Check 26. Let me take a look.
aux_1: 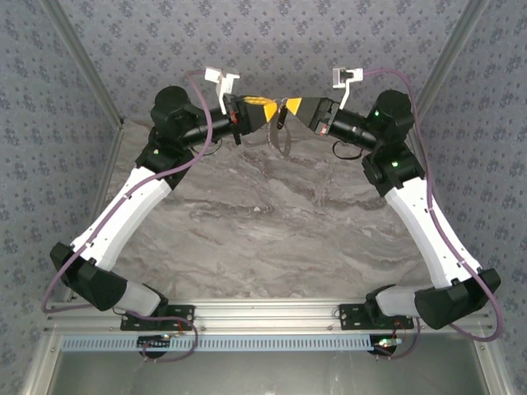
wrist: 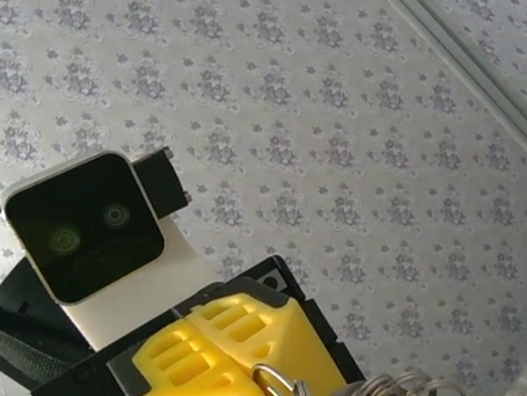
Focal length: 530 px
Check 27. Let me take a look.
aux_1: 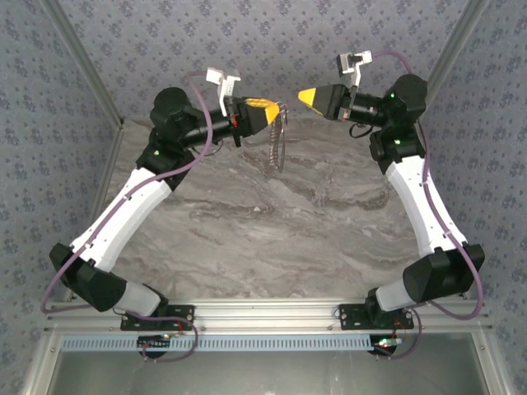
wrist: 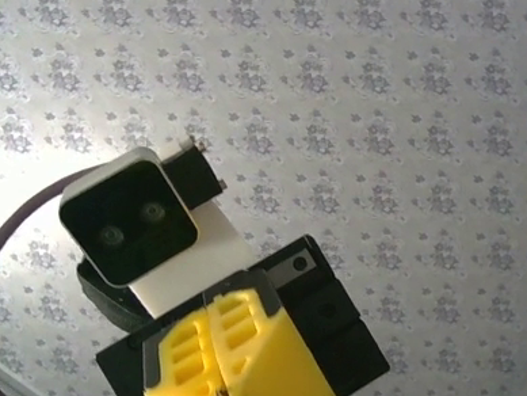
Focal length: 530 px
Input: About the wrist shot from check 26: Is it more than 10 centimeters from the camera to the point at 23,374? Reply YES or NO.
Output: YES
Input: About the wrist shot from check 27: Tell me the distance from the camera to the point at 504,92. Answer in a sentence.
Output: The range from the camera to the point at 504,92 is 74.1 centimeters.
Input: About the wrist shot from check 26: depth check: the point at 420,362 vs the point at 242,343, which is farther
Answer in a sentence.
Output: Ranking the point at 420,362 and the point at 242,343 by depth, the farther comes out as the point at 420,362.
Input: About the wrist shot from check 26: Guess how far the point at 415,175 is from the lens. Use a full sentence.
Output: The distance from the camera to the point at 415,175 comes out to 79.8 centimeters.
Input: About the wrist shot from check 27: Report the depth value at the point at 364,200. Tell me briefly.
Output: The scene depth at the point at 364,200 is 77.6 centimeters.
